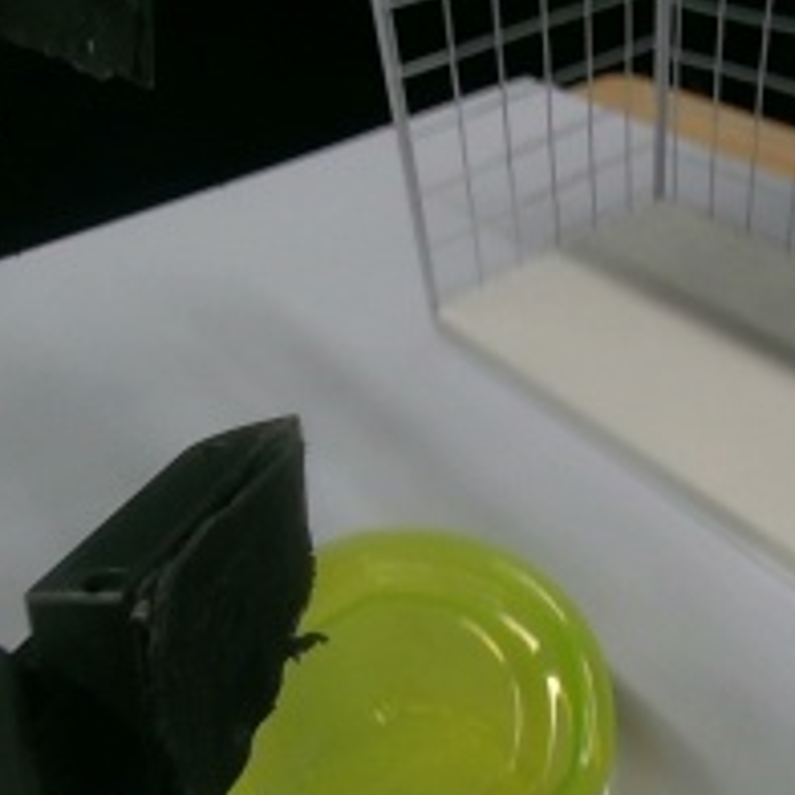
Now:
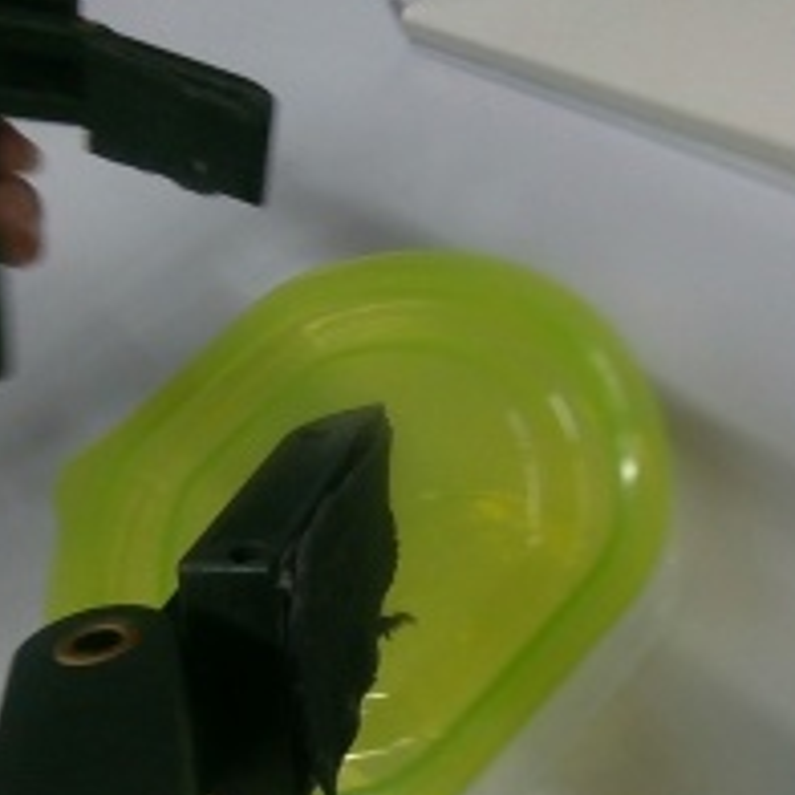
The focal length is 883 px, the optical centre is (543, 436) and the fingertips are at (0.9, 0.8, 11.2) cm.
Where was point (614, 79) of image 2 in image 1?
[596, 413]
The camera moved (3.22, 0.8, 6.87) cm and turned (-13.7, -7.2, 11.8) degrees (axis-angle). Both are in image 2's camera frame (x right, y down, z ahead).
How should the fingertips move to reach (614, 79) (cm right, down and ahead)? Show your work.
Same point in image 1: (596, 413)
Lens distortion: small
Without the rotation = (596, 413) rotated by (13.7, 7.2, -11.8) degrees = (684, 172)
Parallax in y = 172 - 79 = 93 px
Pixels from centre = 172 - 436 = -264 px
Depth = (focal length * move down - pixels from centre * move ahead) / parallax = (883 * 0.8 - (-264) * 6.87) / 93 = (706.4 - (-1813.68)) / 93 = 2520.08 / 93 = 27.1 cm
Right of the camera = (x - centre x) * depth / focal length = (614 - 543) * 27.1 / 883 = 2.2 cm
Down from the camera = (y - centre y) * depth / focal length = (79 - 436) * 27.1 / 883 = -11.0 cm
Offset = (right, down, depth) - fingertips = (2.2, -11.0, 27.1) - (0.9, 0.8, 11.2) = (1.3, -11.8, 15.9) cm
Would the fingertips close on that exact spot? no
